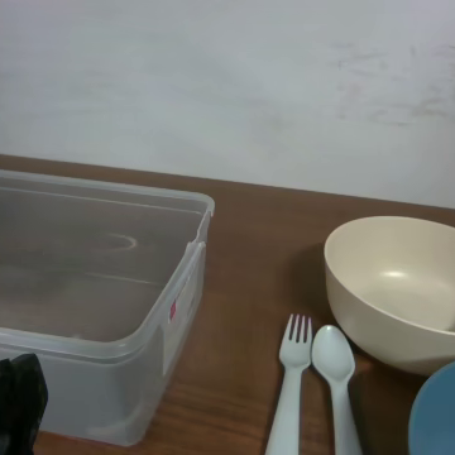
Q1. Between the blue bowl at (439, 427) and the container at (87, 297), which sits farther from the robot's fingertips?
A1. container

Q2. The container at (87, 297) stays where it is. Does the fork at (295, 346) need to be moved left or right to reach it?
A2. left

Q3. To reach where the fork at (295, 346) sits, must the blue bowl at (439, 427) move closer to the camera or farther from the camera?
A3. farther

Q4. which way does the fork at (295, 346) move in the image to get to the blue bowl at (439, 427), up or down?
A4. down

